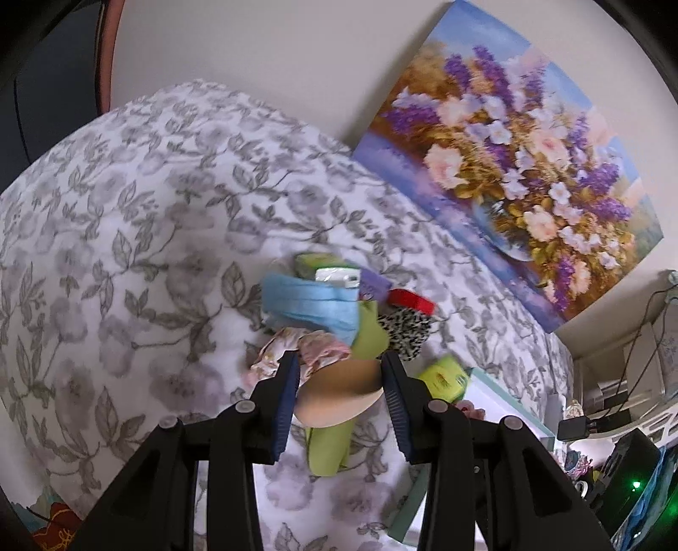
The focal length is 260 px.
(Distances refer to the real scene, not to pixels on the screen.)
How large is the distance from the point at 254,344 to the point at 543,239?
497 millimetres

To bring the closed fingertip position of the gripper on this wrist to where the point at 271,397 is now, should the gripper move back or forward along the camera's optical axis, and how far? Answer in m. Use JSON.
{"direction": "back", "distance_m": 0.048}

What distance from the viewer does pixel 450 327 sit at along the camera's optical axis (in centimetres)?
34.0

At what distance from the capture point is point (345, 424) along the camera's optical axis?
0.694 ft

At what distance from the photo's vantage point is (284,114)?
44.5cm

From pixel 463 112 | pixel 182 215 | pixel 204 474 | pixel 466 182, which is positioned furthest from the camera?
pixel 466 182

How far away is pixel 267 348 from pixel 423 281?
0.734 feet

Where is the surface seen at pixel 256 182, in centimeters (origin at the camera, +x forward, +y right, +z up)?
(33.0, -11.4, 15.3)

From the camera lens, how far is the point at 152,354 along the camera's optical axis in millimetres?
189

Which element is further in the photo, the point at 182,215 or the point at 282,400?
the point at 182,215

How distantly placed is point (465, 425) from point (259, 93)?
0.664 metres

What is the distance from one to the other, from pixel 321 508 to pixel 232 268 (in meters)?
0.260

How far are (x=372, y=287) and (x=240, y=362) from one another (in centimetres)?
16.2

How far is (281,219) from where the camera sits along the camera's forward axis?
0.315m

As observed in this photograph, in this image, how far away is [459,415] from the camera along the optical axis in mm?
69

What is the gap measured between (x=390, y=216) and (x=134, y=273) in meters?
0.366

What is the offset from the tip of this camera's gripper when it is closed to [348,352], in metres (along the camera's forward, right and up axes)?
(0.065, 0.009, -0.012)

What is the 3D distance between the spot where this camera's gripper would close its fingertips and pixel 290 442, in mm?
133

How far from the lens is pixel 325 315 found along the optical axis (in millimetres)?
222

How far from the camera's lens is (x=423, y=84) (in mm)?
306

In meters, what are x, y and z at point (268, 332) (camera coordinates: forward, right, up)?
(0.246, -0.067, -0.040)

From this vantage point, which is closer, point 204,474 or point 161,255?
point 204,474

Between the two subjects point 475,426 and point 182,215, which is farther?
point 182,215

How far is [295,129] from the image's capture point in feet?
1.402

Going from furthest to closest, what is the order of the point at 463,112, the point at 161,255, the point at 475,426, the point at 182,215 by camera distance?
1. the point at 463,112
2. the point at 182,215
3. the point at 161,255
4. the point at 475,426

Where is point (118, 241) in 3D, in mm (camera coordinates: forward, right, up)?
(216, -251, 57)

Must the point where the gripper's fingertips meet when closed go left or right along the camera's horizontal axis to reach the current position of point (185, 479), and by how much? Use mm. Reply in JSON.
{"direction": "left", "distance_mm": 42}
